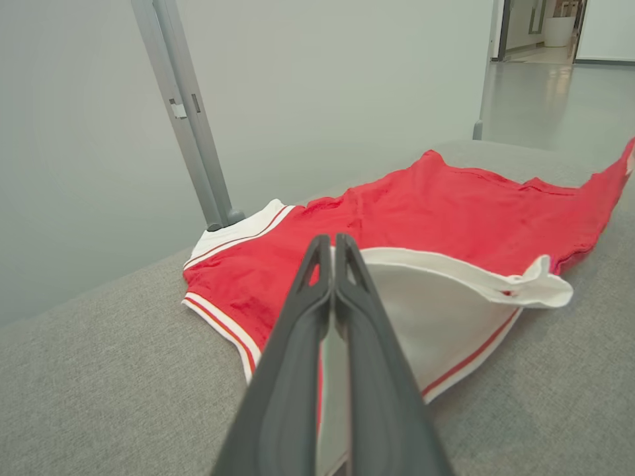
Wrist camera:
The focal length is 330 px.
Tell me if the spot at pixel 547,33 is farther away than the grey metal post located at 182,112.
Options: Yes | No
Yes
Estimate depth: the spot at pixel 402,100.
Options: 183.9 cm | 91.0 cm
91.0 cm
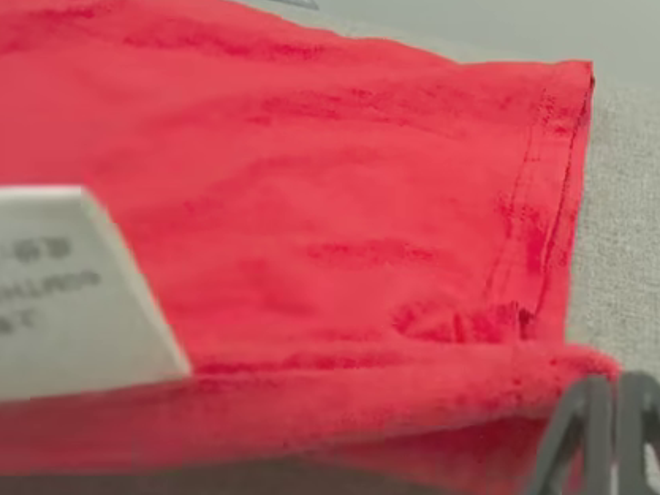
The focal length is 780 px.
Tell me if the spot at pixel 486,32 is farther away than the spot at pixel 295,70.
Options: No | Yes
Yes
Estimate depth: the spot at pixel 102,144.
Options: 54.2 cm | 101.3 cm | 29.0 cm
29.0 cm
